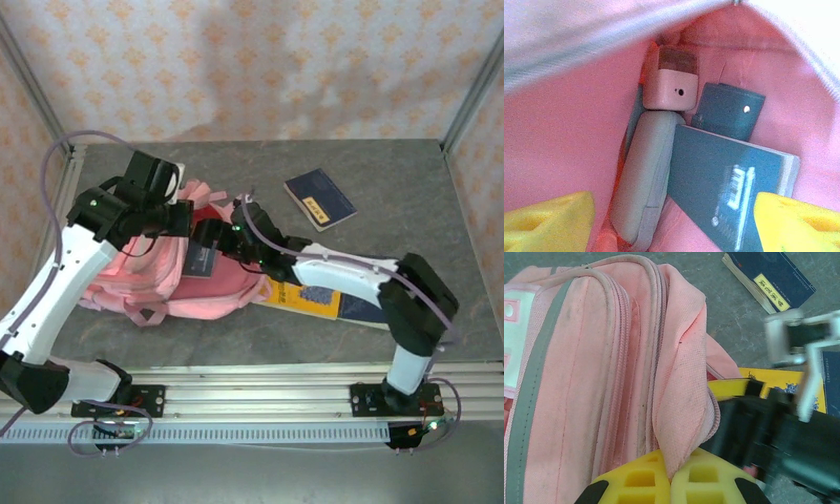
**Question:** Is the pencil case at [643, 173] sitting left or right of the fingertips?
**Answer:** Left

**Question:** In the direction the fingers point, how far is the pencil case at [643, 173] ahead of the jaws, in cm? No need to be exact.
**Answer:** 13cm

